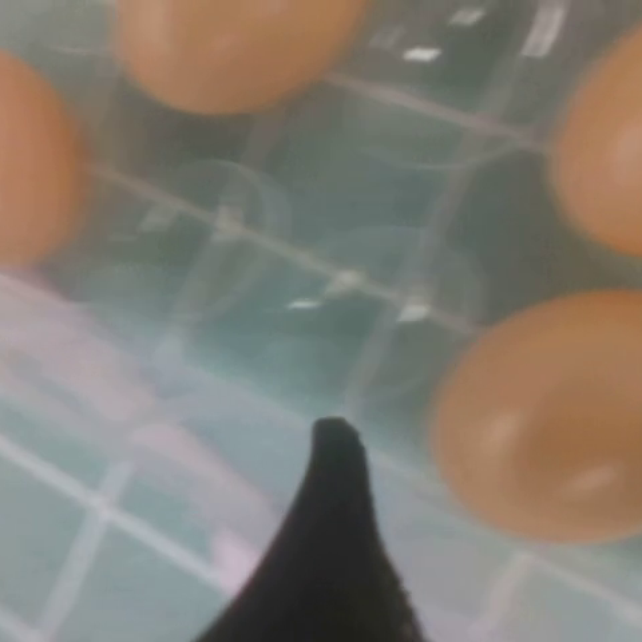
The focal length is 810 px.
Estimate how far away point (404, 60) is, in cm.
17.6
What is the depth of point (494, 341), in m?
0.14
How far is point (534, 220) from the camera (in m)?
0.17
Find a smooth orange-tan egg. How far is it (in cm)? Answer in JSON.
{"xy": [619, 163], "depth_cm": 12.7}
